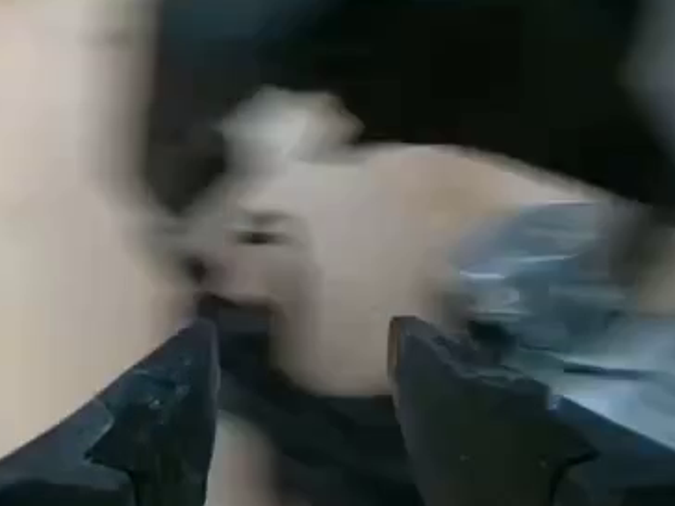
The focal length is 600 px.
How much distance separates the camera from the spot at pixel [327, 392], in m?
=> The distance from the camera to the spot at pixel [327, 392] is 0.192 metres.
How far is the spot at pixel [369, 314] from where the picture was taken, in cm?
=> Measured from the camera, the spot at pixel [369, 314] is 21.3 centimetres away.
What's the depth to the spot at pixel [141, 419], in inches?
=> The spot at pixel [141, 419] sits 2.6 inches from the camera.
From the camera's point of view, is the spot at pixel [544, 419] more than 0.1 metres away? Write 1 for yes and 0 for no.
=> 0
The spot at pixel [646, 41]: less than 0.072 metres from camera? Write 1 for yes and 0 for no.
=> 0
